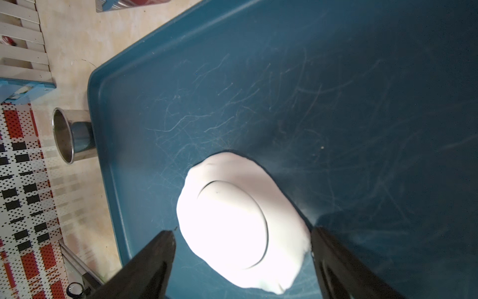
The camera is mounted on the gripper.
[request] Which of the dough seen at [244, 229] or the small steel cup seen at [70, 121] could be slid left, as the camera sees it, without getting any closer to the other?
[reply] The small steel cup.
[request] Suppose the arm on whichever side of the frame is closer handles the small steel cup seen at [70, 121]. Is that the right-side arm?
[reply] No.
[request] Suppose a depth-based mist overlay is applied to the picture. Which of the small steel cup seen at [70, 121] or the dough seen at [244, 229] would be hidden less by the mist?
[reply] The dough.
[request] Which of the dough seen at [244, 229] or the small steel cup seen at [70, 121] survives longer if the picture is cropped upward from its bottom?
[reply] The small steel cup.
